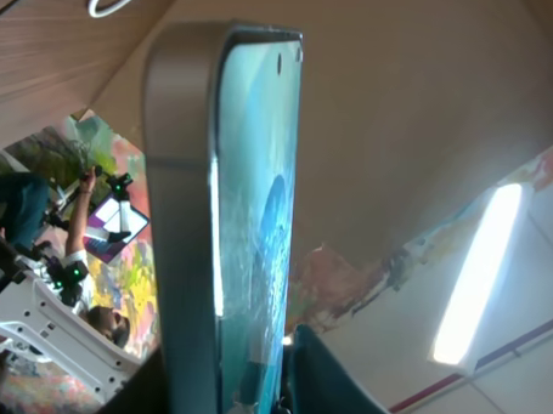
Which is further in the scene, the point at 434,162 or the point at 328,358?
the point at 434,162

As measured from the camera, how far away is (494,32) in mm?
807

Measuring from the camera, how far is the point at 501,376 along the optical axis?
110.83 inches

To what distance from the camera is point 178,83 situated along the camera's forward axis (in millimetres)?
40

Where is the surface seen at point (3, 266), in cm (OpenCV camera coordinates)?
(-31.3, 6.8, 42.5)

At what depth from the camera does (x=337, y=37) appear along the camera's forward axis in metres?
0.806

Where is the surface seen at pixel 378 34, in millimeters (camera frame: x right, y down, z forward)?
(204, -348, 806)

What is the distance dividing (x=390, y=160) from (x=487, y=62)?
0.272m

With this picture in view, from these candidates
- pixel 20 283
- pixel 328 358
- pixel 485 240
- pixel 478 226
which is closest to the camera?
pixel 328 358

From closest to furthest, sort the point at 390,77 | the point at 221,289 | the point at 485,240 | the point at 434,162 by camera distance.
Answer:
the point at 221,289 → the point at 390,77 → the point at 434,162 → the point at 485,240

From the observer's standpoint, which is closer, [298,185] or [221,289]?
[221,289]

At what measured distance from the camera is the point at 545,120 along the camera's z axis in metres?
0.884

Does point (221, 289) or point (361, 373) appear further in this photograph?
point (361, 373)

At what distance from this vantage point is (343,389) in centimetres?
6.3

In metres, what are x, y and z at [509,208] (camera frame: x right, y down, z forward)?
(1.485, 0.007, 2.630)

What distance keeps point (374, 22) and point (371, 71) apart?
93mm

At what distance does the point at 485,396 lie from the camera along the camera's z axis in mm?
2867

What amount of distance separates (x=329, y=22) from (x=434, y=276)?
2.685 meters

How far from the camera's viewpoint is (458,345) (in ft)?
8.684

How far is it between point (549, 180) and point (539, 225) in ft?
0.965

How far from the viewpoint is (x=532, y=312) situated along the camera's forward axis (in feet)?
8.960

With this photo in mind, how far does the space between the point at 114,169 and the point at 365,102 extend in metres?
1.975

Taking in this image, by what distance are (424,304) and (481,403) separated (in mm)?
751
